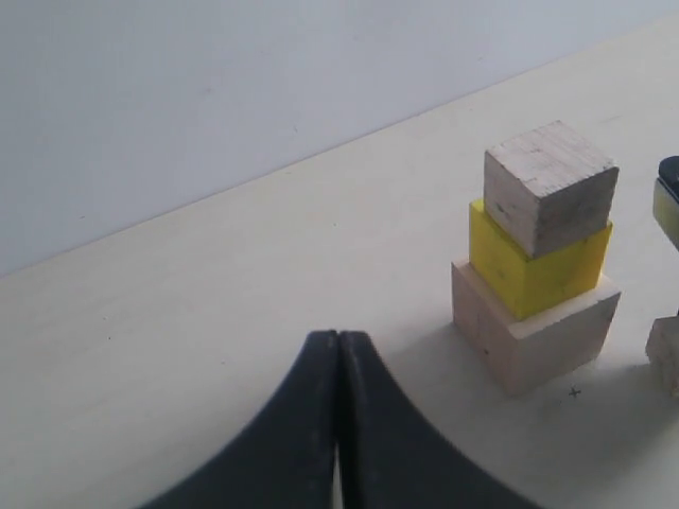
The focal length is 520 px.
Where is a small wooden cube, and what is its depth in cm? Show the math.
Position in the image: (550, 182)
Endpoints: (490, 214), (610, 160)
Apparent size = √((610 - 490)² + (214 - 160)²) = 132 px
Physical size ≈ 7.2 cm
Distance from the camera = focal length · physical size / apparent size = 520 · 7.2 / 132 = 28.4 cm
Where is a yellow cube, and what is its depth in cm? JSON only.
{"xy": [532, 285], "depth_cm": 32.2}
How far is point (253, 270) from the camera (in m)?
0.524
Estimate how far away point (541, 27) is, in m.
0.655
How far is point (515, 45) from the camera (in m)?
0.657
